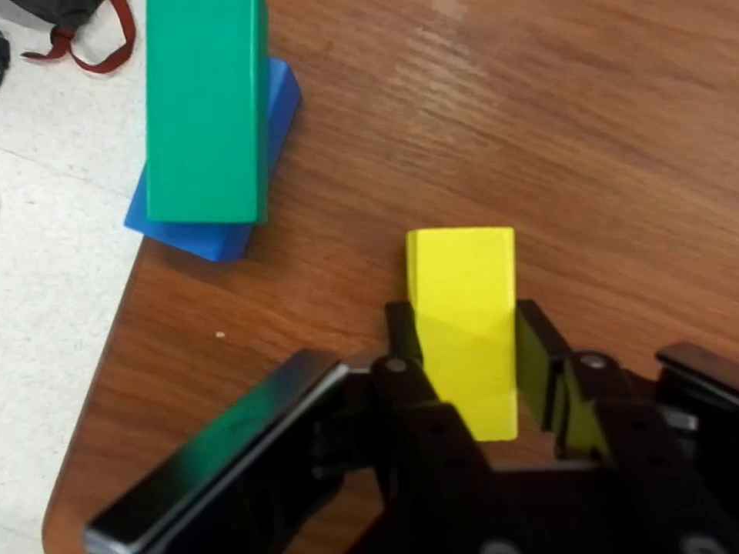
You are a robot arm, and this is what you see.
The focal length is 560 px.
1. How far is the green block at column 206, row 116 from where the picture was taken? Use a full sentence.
From the viewpoint of this photo, the green block at column 206, row 116 is 14.4 centimetres away.
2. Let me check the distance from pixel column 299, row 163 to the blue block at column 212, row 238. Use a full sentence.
The distance separating pixel column 299, row 163 and the blue block at column 212, row 238 is roughly 4.6 centimetres.
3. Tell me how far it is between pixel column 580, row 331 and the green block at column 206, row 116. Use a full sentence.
Going straight from pixel column 580, row 331 to the green block at column 206, row 116 covers 13.5 centimetres.
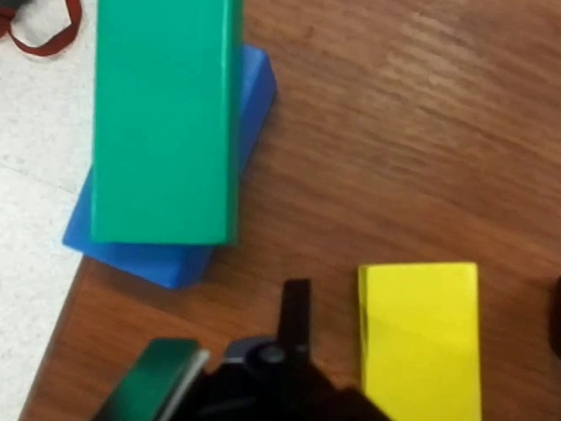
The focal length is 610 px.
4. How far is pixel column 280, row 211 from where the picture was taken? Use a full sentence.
From the viewpoint of this photo, pixel column 280, row 211 is 17.5 centimetres away.
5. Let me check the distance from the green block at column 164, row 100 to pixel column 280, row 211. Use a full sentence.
The distance separating the green block at column 164, row 100 and pixel column 280, row 211 is roughly 5.4 centimetres.
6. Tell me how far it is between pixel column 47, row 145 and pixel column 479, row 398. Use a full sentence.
Going straight from pixel column 47, row 145 to pixel column 479, row 398 covers 93.2 centimetres.
